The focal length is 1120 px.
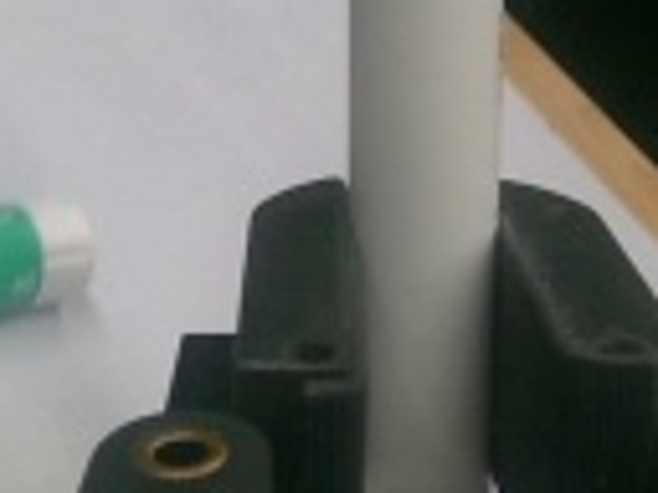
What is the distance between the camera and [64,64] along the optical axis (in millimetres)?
358

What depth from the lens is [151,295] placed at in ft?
0.96

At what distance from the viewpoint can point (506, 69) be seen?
567 mm

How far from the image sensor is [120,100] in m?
0.36

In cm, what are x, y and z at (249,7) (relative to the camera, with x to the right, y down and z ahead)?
(-3.3, -9.7, 45.0)

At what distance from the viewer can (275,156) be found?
1.226 feet

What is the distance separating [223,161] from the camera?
1.174 ft

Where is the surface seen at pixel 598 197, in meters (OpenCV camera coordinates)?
(0.109, -0.020, 0.458)

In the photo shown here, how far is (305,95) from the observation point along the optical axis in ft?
1.37

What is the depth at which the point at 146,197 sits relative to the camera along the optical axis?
0.33 metres

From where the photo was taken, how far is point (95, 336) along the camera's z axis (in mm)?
274
